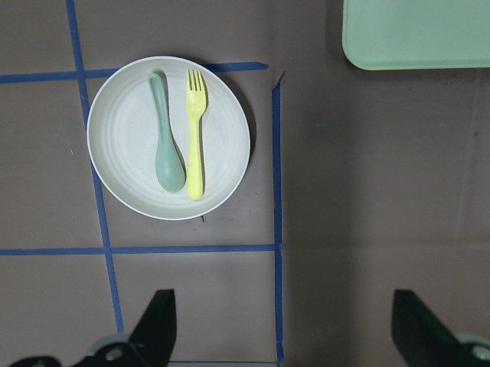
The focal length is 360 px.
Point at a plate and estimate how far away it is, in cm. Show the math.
Location: (121, 126)
Endpoints: (168, 56), (168, 219)
Apparent span = 219 - 56 = 163 px
True span: about 20.4 cm
Depth = focal length * true span / apparent span = 360 * 20.4 / 163 = 45.1 cm
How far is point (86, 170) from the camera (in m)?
0.475
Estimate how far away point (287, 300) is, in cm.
50.8
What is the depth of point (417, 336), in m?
0.123
